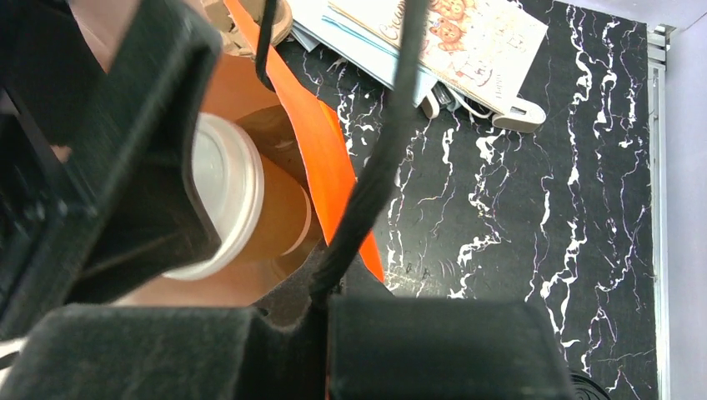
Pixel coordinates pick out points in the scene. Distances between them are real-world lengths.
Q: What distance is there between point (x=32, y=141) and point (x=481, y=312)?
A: ~11.2cm
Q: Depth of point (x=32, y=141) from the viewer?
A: ~9.0cm
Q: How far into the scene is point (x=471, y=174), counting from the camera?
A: ~47.1cm
